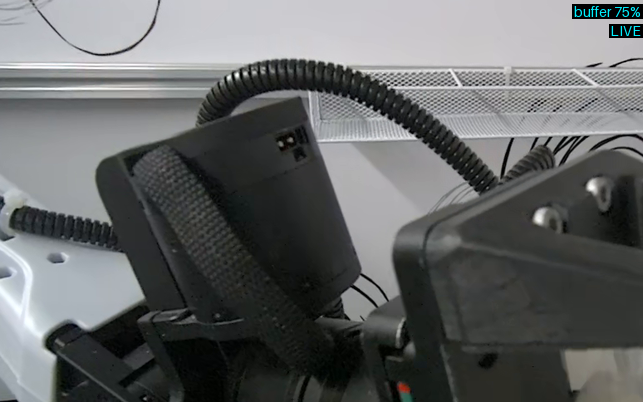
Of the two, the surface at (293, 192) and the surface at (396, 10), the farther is the surface at (396, 10).
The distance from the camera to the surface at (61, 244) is 26.7 cm.
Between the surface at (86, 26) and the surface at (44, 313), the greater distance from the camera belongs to the surface at (86, 26).
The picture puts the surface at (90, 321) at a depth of 23.9 cm.
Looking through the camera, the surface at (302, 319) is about 16.8 cm away.
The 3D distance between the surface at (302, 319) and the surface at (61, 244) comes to 13.9 cm.
